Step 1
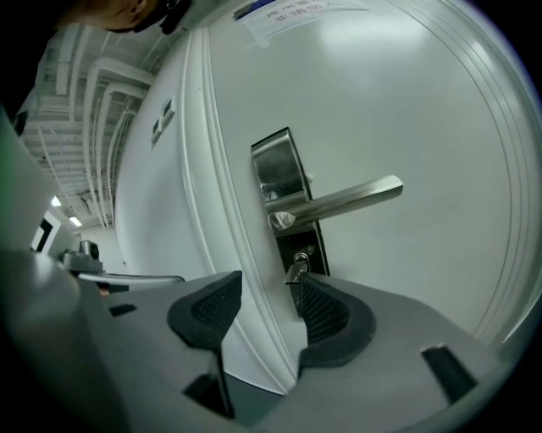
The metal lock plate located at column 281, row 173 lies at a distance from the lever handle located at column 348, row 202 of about 104 millimetres.
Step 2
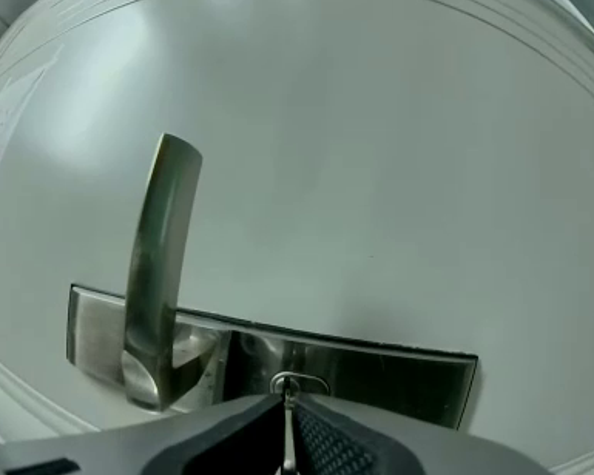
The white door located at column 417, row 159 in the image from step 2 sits 167 millimetres from the camera.
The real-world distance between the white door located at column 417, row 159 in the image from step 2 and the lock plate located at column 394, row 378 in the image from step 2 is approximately 157 millimetres.
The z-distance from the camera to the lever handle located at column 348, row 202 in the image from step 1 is 100 millimetres.
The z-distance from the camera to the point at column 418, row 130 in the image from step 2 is 173 millimetres.
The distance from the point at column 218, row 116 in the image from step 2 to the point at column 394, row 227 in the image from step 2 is 157 millimetres.
